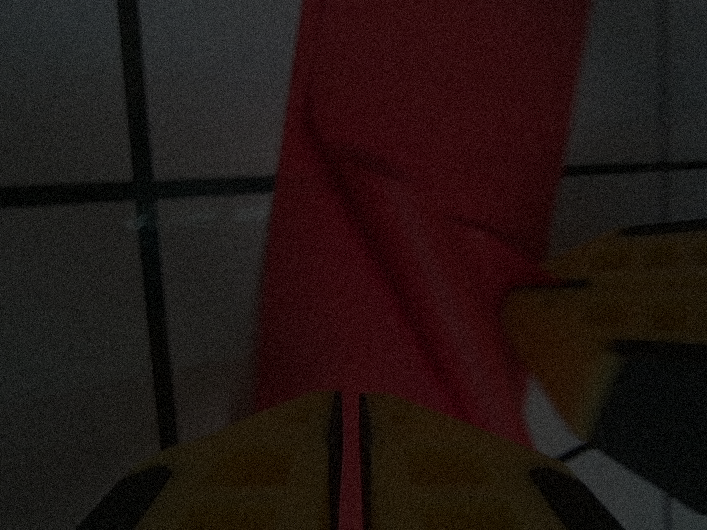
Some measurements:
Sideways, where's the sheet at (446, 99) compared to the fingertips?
right 2.6 centimeters

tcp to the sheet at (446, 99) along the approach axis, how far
6.9 centimeters

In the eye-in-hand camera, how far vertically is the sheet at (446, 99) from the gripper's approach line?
up 4.6 centimeters

